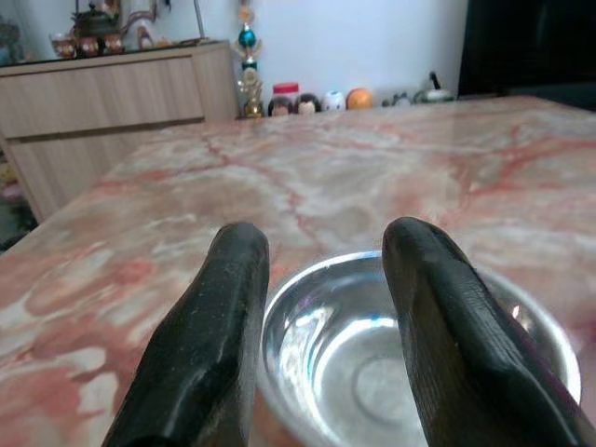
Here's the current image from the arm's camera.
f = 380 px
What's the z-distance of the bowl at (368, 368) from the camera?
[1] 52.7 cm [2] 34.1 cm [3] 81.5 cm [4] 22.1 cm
[4] 22.1 cm
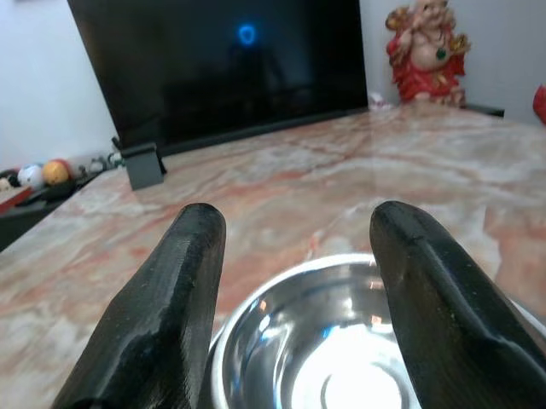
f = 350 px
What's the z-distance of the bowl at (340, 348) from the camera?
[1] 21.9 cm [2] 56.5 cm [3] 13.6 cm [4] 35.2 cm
[1] 21.9 cm
